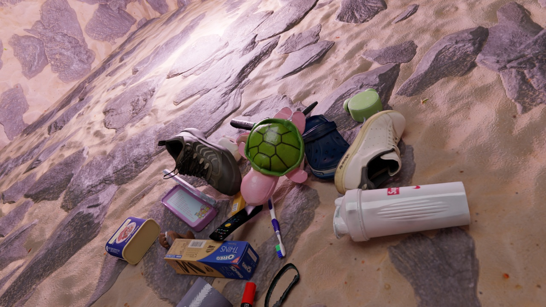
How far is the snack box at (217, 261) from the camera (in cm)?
82.1
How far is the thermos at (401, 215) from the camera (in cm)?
68.7
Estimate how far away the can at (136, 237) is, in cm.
99.7
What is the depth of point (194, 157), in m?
0.901
